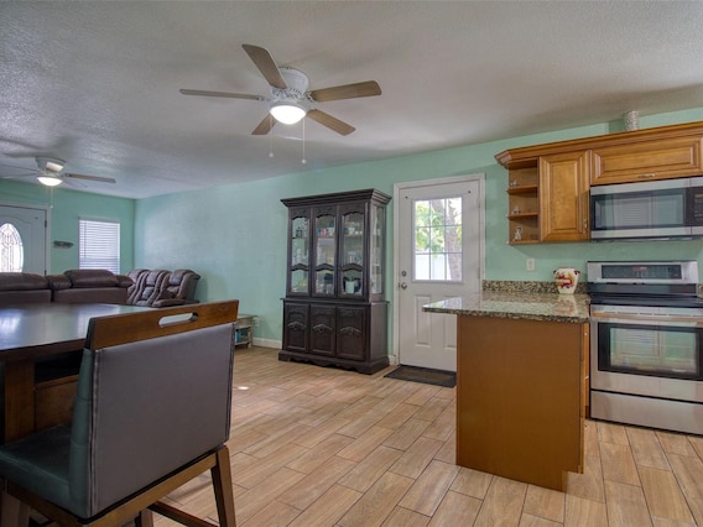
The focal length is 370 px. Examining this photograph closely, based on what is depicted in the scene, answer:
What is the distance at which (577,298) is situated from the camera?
279cm

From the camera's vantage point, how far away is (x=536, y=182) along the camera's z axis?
3.35 m

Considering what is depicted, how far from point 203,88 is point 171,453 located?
252cm

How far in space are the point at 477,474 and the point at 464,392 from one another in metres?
0.43

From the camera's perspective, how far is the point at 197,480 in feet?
6.47

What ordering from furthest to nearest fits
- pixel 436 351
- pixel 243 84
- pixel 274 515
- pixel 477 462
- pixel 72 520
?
pixel 436 351
pixel 243 84
pixel 477 462
pixel 274 515
pixel 72 520

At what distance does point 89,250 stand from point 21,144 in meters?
2.84

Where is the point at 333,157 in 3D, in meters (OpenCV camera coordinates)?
(-0.21, -1.24, 4.31)

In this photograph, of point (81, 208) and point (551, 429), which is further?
point (81, 208)

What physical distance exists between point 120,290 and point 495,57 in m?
4.15

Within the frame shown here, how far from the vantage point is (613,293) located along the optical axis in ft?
9.74

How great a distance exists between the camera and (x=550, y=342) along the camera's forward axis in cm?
184

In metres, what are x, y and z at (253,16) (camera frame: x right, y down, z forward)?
(-0.51, -1.28, 1.92)

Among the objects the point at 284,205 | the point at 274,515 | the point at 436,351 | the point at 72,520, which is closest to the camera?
the point at 72,520

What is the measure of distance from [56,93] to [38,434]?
2.76 meters

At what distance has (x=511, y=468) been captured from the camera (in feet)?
6.34

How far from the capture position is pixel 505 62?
7.48 ft

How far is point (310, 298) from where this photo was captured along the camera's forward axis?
14.3ft

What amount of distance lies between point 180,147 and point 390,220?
244 cm

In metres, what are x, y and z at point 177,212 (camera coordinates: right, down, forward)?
(-2.98, -0.88, 6.42)

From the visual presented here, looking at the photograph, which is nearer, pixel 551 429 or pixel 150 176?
pixel 551 429

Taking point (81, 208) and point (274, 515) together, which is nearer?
point (274, 515)

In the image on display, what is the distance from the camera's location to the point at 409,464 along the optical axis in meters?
2.10
